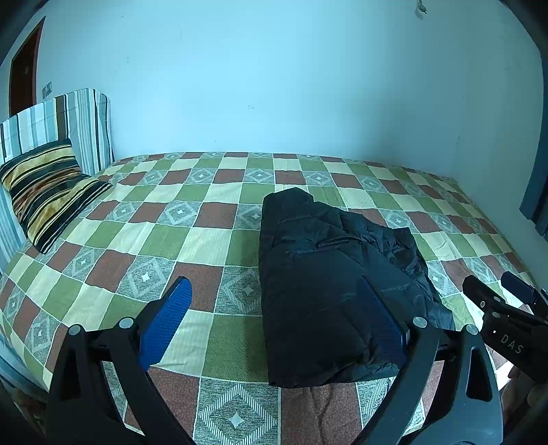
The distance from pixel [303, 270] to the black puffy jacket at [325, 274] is 3.2 centimeters.
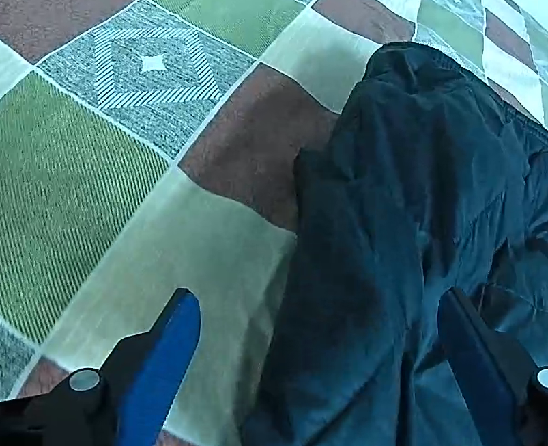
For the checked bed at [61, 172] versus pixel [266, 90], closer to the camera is the checked bed at [61, 172].
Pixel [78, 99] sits 18.9 centimeters from the camera.
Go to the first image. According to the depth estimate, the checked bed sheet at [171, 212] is 52.5 centimeters from the camera.
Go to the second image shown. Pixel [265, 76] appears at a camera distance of 25.2 centimeters.
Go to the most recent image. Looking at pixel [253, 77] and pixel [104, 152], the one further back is pixel [253, 77].
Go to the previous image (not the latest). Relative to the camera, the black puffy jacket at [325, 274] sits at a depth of 25.7 centimeters.
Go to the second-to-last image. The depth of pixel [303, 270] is 27.2 centimeters.
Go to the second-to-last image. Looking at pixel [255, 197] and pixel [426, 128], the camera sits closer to pixel [255, 197].
